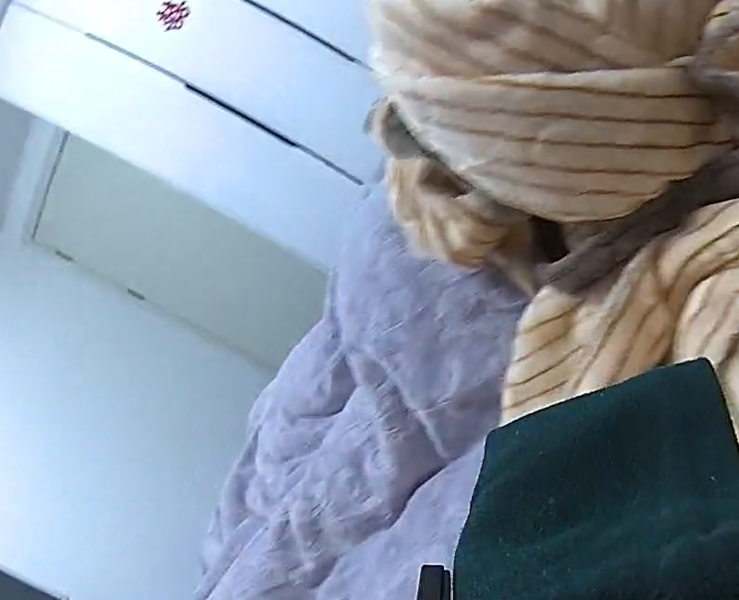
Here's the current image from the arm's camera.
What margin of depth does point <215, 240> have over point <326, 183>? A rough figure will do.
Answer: approx. 0.6 m
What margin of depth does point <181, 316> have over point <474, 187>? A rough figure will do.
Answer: approx. 2.5 m
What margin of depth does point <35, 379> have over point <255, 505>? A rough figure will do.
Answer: approx. 1.2 m
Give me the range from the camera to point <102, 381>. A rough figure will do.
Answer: approx. 2.4 m
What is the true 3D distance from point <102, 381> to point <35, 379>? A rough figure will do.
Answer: approx. 0.3 m
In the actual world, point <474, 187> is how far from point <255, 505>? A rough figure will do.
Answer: approx. 0.8 m
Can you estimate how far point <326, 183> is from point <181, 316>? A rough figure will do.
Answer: approx. 1.3 m
